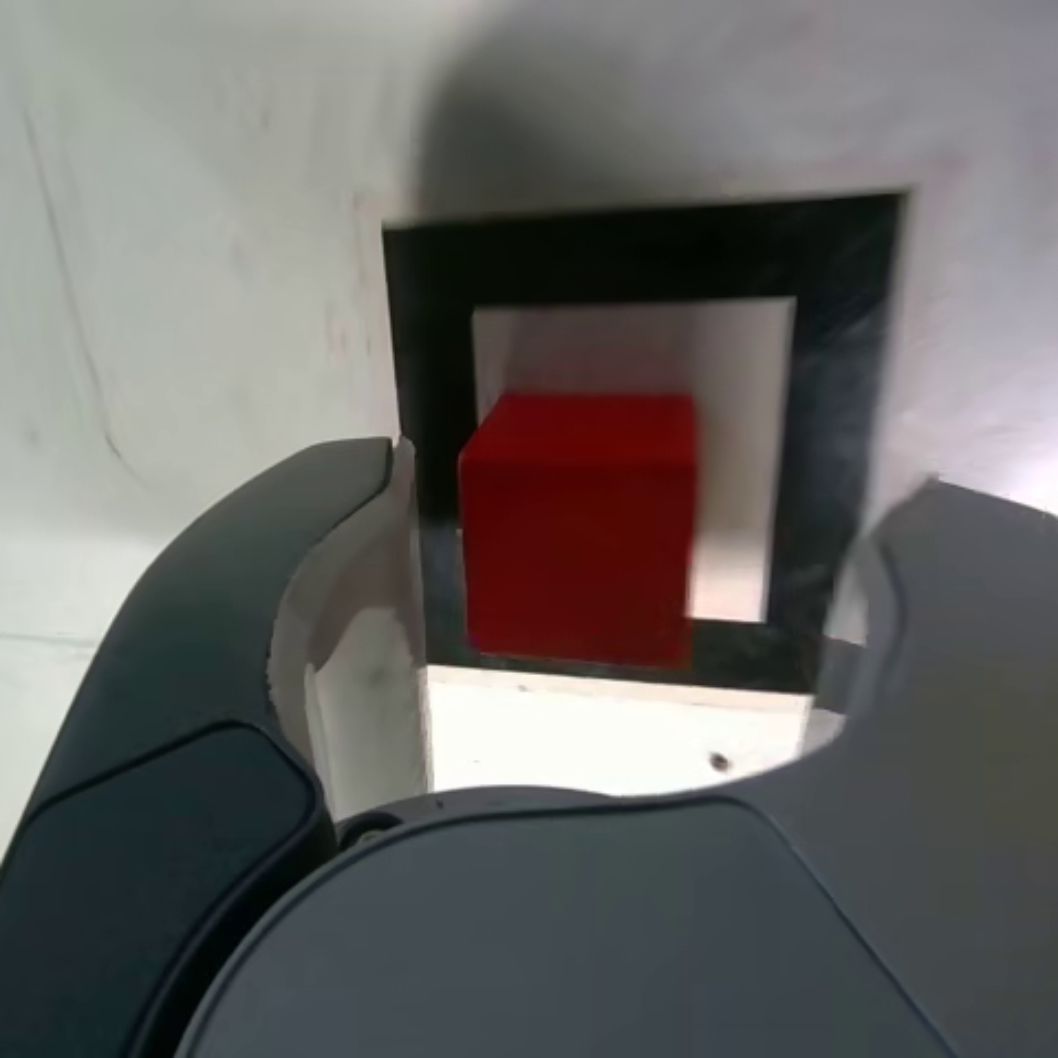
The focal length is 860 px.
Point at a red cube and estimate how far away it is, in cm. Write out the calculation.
Position in the image: (578, 486)
Endpoints: (463, 527), (692, 530)
Size in the image = √((692 − 463)² + (530 − 527)²) = 229 px
True size ≈ 3.8 cm
Distance from the camera = focal length × true size ÷ size in the image = 860 × 3.8 ÷ 229 = 14.3 cm
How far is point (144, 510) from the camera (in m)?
0.226
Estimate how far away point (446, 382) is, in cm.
18.8
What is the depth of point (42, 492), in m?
0.234
